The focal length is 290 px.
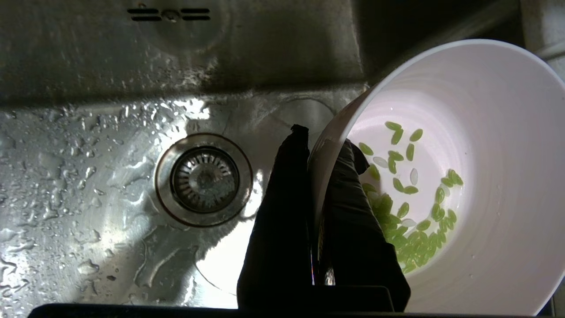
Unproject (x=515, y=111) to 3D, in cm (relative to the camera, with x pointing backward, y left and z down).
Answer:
(-13.8, -11.2, -2.4)

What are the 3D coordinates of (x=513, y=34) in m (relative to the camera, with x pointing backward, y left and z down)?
(-0.198, -0.159, -0.088)

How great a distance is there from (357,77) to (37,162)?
380 millimetres

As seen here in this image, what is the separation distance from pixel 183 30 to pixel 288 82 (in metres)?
0.17

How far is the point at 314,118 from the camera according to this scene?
0.39 m

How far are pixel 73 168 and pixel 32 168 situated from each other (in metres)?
0.04

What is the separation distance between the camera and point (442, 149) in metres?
0.17

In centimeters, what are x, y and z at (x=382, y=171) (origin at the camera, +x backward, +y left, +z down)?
(-16.4, -5.6, 0.6)

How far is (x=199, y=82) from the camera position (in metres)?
0.32

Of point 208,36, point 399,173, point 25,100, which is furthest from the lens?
point 25,100

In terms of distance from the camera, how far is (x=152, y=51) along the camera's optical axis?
232 mm

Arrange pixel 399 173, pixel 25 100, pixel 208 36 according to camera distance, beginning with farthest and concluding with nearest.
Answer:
pixel 25 100, pixel 208 36, pixel 399 173

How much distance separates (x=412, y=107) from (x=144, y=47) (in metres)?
0.20

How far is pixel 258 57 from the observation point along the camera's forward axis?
274 millimetres

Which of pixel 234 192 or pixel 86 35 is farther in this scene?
pixel 234 192

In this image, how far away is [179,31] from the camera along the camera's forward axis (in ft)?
0.69

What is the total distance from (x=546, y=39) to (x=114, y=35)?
29.7 centimetres

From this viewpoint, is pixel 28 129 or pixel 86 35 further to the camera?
pixel 28 129

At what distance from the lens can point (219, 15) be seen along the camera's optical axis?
0.638 feet

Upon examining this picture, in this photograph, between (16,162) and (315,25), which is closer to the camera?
(315,25)

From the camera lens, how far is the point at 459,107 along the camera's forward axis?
5.97 inches

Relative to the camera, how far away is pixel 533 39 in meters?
0.19

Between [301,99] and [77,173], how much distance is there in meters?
0.28
